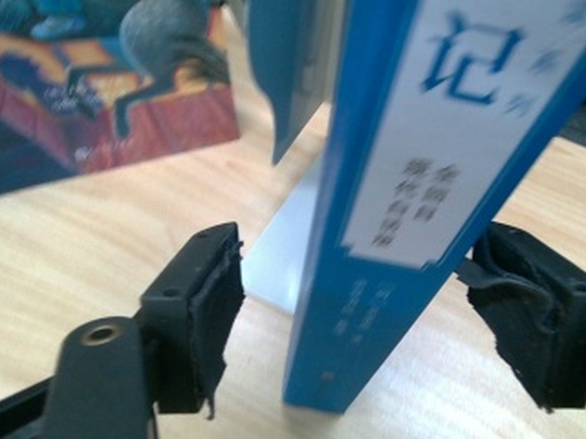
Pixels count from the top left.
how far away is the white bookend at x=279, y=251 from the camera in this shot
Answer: The white bookend at x=279, y=251 lies at roughly 22.2cm from the camera.
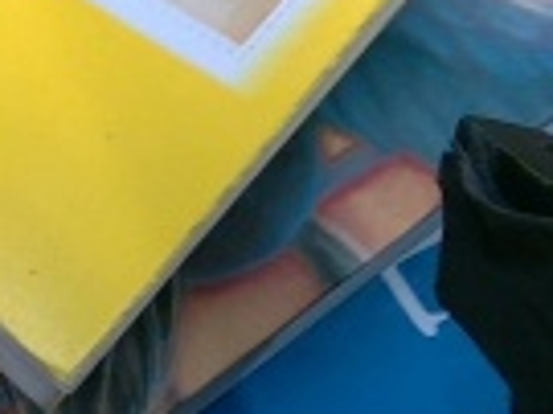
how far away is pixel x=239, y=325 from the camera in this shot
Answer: Pixel x=239, y=325 lies at roughly 11.8cm from the camera.
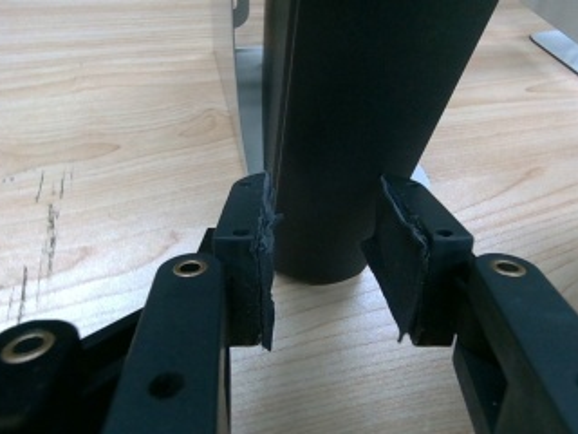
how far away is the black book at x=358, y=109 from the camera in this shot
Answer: The black book at x=358, y=109 lies at roughly 9.7cm from the camera.
